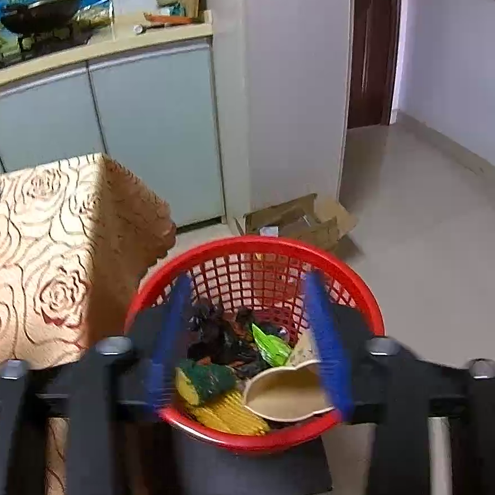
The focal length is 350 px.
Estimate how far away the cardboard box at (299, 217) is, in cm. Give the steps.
Real size: about 28.4 cm
Edges: (260, 210), (352, 228)
Size in pixels = sqrt((352 - 260)^2 + (228 - 210)^2) = 94 px
Depth = focal length * real size / size in pixels = 350 * 28.4 / 94 = 105.7 cm
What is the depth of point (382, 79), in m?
2.037
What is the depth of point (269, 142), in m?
0.946
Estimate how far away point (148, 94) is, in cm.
100.6
